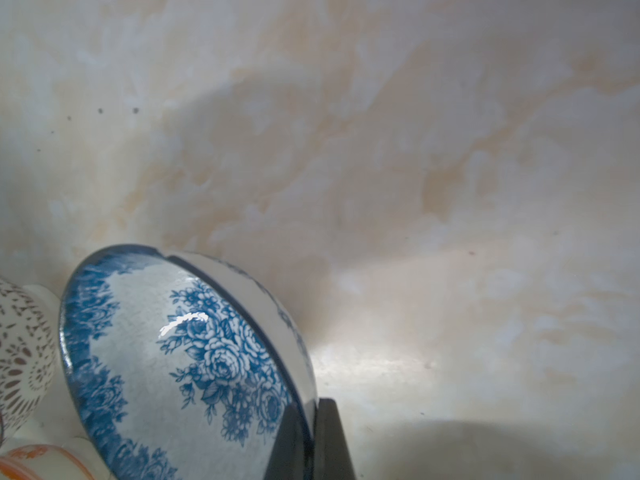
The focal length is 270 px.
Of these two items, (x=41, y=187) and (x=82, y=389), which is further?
(x=41, y=187)

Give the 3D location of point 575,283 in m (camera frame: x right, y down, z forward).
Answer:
(0.099, 0.016, 0.113)

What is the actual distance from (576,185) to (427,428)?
12.4 centimetres

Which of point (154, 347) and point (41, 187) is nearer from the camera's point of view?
point (154, 347)

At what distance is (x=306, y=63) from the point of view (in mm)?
111

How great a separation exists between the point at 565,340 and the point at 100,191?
24.1cm

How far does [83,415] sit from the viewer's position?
0.387 feet

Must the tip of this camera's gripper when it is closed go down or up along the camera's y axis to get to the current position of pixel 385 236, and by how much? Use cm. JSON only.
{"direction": "up", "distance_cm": 5.5}

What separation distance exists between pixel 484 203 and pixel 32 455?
327mm

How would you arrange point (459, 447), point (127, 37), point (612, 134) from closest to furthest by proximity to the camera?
point (612, 134) → point (127, 37) → point (459, 447)

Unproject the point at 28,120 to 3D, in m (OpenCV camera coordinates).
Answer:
(-0.172, -0.066, 0.147)

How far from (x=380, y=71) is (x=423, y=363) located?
0.124 metres

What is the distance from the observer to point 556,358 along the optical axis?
0.122 m

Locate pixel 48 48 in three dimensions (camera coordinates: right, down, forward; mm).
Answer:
(-143, -94, 132)

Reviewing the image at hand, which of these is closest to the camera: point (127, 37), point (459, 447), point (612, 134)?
point (612, 134)

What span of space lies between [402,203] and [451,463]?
0.443 ft

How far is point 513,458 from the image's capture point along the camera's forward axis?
5.48 inches

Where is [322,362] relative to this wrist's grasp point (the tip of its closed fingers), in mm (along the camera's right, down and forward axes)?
(8, 10, 55)

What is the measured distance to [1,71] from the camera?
0.466ft

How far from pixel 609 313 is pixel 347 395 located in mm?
118

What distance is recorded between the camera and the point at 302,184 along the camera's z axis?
12.5 centimetres

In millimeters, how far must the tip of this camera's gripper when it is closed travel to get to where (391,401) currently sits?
74

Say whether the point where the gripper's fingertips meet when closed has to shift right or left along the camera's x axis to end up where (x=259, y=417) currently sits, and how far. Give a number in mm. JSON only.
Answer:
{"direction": "left", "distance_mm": 22}

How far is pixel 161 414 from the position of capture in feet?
0.421

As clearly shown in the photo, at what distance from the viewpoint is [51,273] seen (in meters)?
0.176

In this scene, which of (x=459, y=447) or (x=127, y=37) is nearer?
(x=127, y=37)

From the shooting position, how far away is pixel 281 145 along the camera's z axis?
0.122 meters
